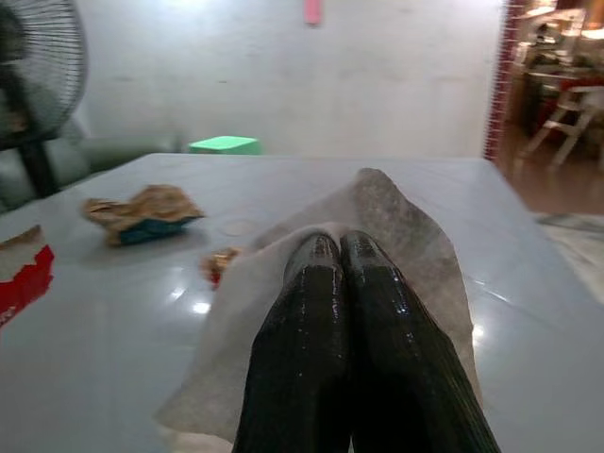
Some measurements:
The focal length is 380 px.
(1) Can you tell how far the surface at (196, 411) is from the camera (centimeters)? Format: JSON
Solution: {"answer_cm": 9.5}
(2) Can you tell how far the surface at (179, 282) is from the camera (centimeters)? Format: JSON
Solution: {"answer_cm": 38.9}
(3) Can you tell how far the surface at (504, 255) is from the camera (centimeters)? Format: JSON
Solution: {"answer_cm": 41.8}
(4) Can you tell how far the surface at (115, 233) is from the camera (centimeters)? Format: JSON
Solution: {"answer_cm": 45.0}
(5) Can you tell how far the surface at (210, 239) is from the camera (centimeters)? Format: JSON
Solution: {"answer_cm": 48.0}
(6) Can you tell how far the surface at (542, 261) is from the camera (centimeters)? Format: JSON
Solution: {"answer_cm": 40.2}
